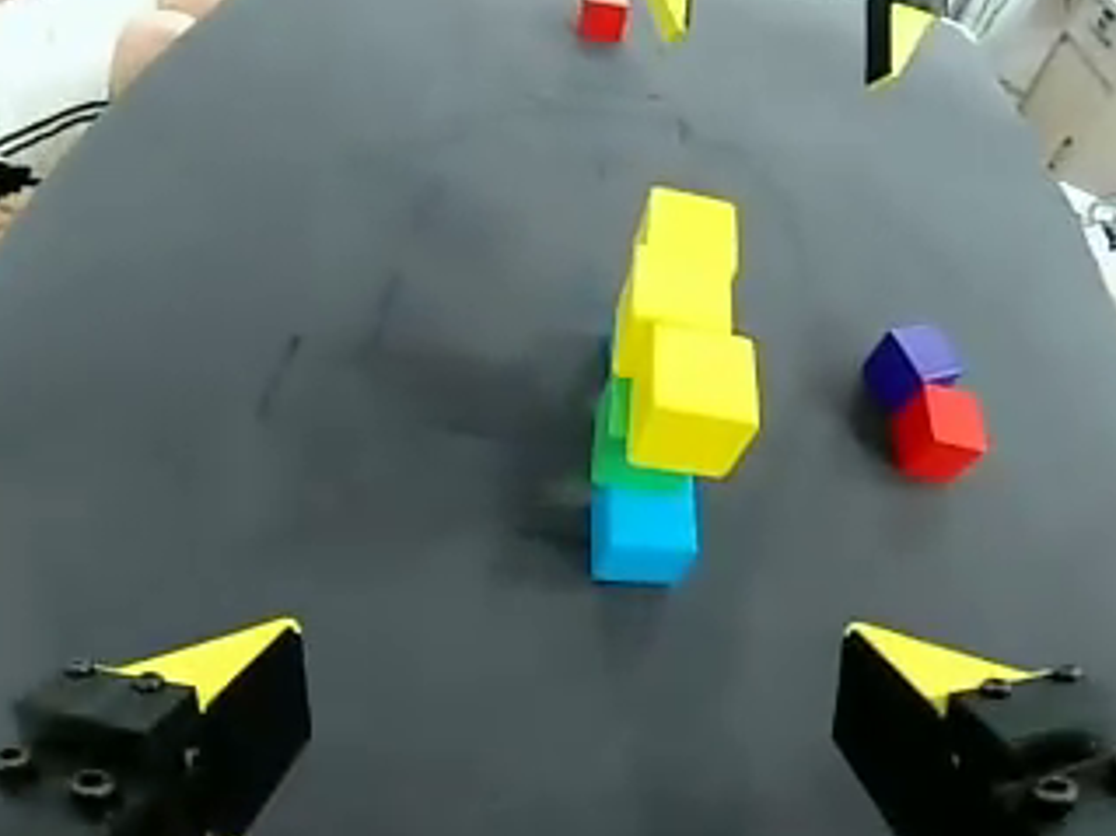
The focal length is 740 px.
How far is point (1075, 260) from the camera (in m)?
0.449
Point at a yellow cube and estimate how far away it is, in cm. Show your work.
Position in the image: (694, 400)
Edges: (685, 470), (706, 332)
Span in pixels = sqrt((706 - 685)^2 + (470 - 332)^2) = 140 px
Physical span: about 4.0 cm
Distance from the camera = focal length * physical span / span in pixels = 740 * 4.0 / 140 = 21.1 cm
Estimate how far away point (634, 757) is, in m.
0.216
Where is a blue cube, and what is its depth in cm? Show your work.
Position in the image: (641, 526)
Edges: (592, 529), (694, 529)
Span in pixels = 694 - 592 = 102 px
Physical span: about 3.4 cm
Distance from the camera = focal length * physical span / span in pixels = 740 * 3.4 / 102 = 24.7 cm
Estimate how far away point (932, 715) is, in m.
0.071
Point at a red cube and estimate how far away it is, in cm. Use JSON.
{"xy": [935, 428], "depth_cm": 28.4}
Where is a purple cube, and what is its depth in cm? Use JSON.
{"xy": [911, 358], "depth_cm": 30.6}
